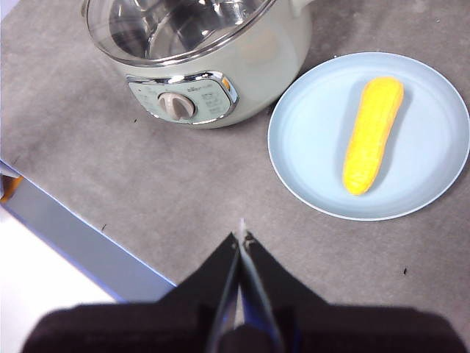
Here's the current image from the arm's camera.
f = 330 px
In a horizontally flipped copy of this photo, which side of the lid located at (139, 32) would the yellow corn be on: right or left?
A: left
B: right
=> A
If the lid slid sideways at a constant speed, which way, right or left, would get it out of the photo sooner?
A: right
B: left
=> B
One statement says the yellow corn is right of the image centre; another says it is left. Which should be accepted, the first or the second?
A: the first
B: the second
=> A
